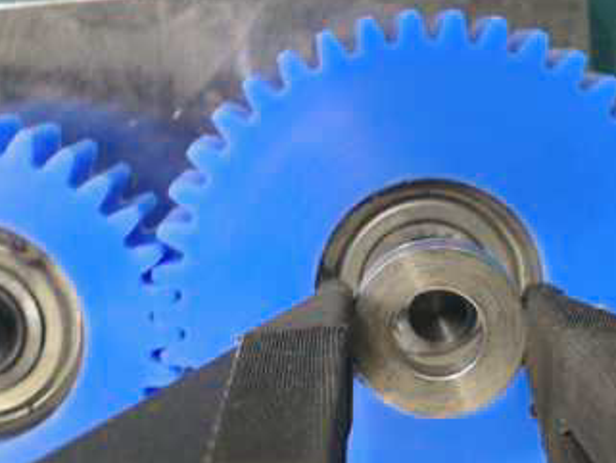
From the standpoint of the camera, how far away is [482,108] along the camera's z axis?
0.178m

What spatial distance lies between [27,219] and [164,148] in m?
0.043

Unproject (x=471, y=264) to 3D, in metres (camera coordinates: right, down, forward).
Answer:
(0.022, 0.004, 0.166)

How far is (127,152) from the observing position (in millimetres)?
219

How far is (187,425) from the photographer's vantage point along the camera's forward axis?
0.343 ft

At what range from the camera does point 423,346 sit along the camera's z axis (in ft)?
0.554

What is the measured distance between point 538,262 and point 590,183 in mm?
14

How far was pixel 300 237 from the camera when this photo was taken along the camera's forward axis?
181 millimetres

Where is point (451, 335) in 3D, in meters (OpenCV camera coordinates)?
(0.020, 0.014, 0.170)

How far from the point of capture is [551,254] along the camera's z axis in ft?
0.605

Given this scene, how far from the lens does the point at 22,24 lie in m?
0.216

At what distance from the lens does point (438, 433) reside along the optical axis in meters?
0.189

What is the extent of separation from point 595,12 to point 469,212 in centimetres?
7.9

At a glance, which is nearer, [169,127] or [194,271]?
[194,271]

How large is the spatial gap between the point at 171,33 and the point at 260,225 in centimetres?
5.1

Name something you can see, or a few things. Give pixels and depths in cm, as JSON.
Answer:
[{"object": "larger blue gear", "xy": [584, 187], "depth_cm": 18.1}, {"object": "washer", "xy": [436, 327], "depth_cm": 17.0}]

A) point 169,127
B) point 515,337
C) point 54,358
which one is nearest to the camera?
point 515,337

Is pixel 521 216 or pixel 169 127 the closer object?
pixel 521 216
